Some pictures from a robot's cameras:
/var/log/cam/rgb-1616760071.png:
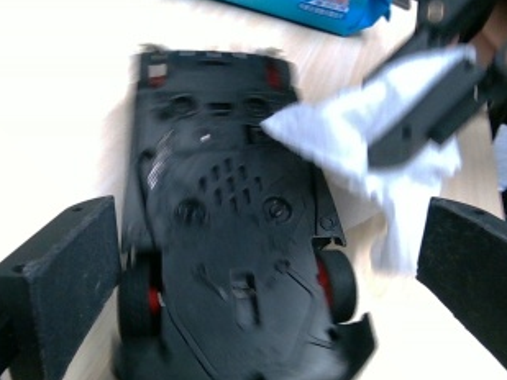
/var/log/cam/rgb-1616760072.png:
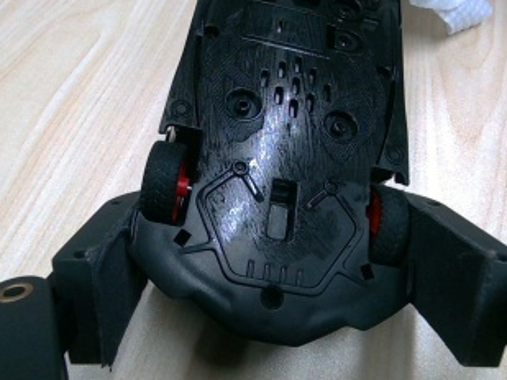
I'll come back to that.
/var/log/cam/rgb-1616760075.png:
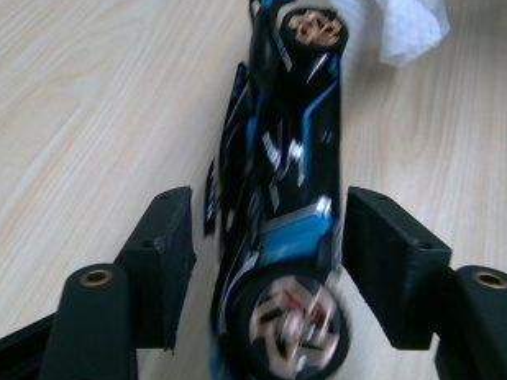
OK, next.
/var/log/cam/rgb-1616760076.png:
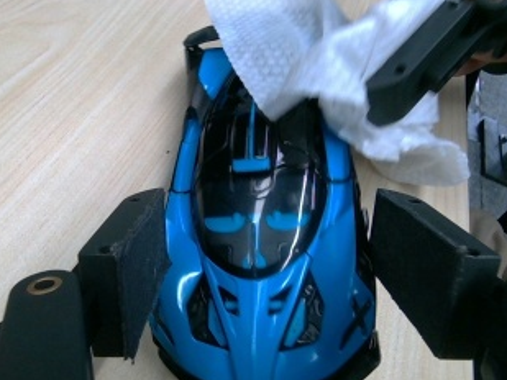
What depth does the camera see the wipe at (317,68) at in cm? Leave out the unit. 10.0
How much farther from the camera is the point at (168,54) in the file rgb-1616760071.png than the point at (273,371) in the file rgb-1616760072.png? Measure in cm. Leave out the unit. 4.3
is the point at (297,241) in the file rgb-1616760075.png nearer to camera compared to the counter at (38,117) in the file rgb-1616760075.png yes
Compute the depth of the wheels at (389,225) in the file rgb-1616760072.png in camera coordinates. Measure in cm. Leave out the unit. 8.0
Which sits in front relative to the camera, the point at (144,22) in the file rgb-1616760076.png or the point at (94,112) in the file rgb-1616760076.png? point at (94,112) in the file rgb-1616760076.png
